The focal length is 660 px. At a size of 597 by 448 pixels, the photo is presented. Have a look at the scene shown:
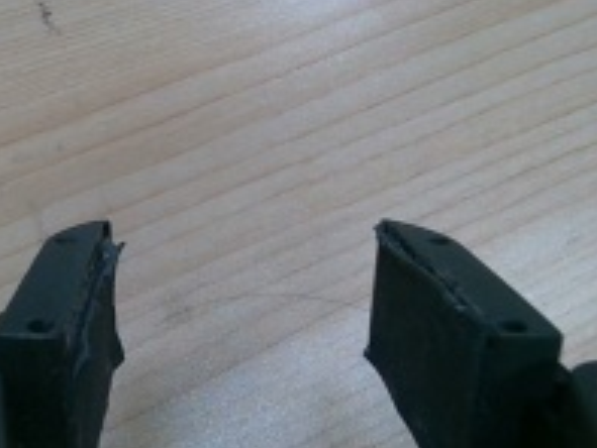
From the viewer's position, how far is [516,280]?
0.487ft

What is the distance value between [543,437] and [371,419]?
55mm

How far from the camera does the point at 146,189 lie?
0.497ft

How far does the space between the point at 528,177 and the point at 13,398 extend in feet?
0.427

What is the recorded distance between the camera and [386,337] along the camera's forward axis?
101mm

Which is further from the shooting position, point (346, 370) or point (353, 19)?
point (353, 19)

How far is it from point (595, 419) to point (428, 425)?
2.5 cm

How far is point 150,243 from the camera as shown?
0.471 feet

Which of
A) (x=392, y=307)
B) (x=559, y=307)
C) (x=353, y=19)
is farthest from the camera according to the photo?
(x=353, y=19)

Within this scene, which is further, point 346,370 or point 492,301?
point 346,370

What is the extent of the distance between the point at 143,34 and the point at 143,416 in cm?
10.7

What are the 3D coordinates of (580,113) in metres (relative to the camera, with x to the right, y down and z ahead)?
(0.067, -0.027, 0.176)

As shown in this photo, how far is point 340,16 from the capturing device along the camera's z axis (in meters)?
0.189

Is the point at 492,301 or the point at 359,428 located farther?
the point at 359,428

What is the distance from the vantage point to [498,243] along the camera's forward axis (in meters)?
0.153

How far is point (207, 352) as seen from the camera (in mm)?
132

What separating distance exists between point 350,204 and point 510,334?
0.082 m

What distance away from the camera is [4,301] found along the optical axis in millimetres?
133

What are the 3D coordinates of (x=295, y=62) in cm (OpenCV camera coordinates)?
(-0.2, -4.3, 17.8)

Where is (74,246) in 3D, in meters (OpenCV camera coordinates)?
(-0.032, 0.003, 0.090)

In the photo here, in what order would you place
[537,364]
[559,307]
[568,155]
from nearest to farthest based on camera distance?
1. [537,364]
2. [559,307]
3. [568,155]

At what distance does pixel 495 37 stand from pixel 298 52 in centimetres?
5.3

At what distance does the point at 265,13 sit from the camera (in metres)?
0.188
